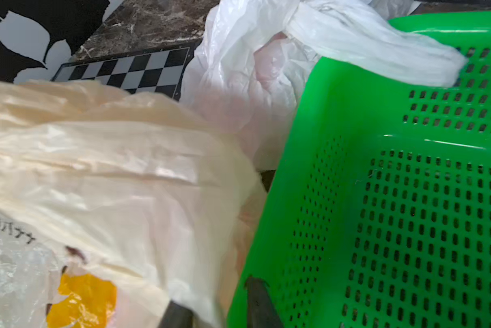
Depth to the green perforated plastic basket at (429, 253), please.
200 millimeters.
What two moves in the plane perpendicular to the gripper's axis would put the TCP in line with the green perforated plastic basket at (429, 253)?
Right 151 millimeters, down 72 millimeters.
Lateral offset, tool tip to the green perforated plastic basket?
Right 151 millimeters.
